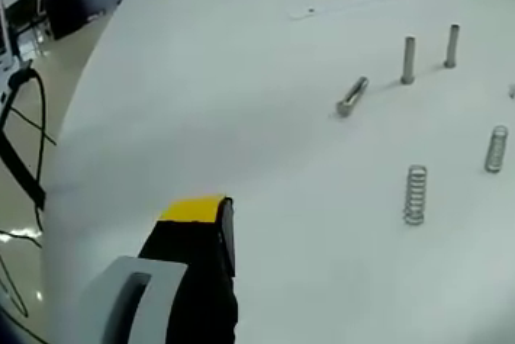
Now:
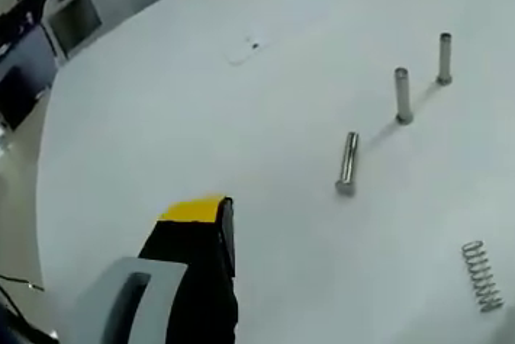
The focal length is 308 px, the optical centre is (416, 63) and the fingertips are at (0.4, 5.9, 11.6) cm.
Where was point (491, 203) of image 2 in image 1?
[448, 151]
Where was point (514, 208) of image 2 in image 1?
[465, 160]
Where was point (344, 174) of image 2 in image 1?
[347, 100]
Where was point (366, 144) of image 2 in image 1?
[371, 88]
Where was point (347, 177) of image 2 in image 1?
[349, 102]
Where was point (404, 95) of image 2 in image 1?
[409, 58]
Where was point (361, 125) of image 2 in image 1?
[372, 76]
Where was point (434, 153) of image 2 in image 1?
[419, 107]
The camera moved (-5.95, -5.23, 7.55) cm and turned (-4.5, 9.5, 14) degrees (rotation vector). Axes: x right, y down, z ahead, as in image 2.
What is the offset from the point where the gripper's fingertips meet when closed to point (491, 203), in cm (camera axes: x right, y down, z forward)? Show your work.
Same point in image 1: (448, 151)
Lens distortion: too large to triangulate
Depth by eye ≈ 21.9 cm
Right of the camera ≈ 5.8 cm
Down from the camera ≈ 11.0 cm
From the fingertips = (right, down, depth) - fingertips = (5.8, 11.0, 21.9) - (0.4, 5.9, 11.6) = (5.4, 5.1, 10.3) cm
If I closed now, would that point be between the fingertips? no
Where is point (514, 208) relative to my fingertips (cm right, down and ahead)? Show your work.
Same point in image 1: (465, 160)
Lens distortion: too large to triangulate
Depth by eye ≈ 21.3 cm
Right of the camera ≈ 7.6 cm
Down from the camera ≈ 11.3 cm
From the fingertips = (right, down, depth) - fingertips = (7.6, 11.3, 21.3) - (0.4, 5.9, 11.6) = (7.2, 5.4, 9.7) cm
If I closed now, would that point be between the fingertips? no
